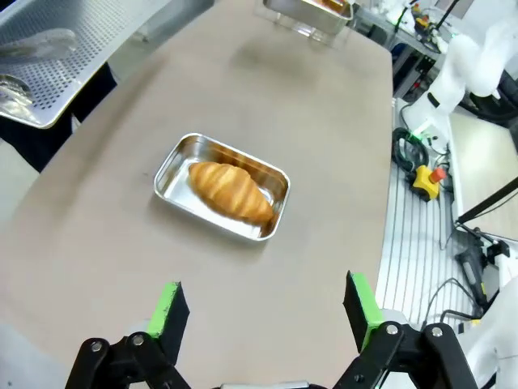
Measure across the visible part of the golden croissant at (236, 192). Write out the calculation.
Actual size ≈ 14.0 cm
Endpoints: (189, 172), (272, 208)
Apparent size = √((272 - 189)² + (208 - 172)²) = 90 px
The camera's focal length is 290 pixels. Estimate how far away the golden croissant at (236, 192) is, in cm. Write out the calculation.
Distance from the camera = focal length · actual size / apparent size = 290 · 14.0 / 90 = 45.1 cm
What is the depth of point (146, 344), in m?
0.088
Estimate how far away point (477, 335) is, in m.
0.336
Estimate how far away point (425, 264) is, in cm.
69.7
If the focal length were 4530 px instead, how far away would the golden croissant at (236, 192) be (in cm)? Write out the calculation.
Distance from the camera = focal length · actual size / apparent size = 4530 · 14.0 / 90 = 704.7 cm
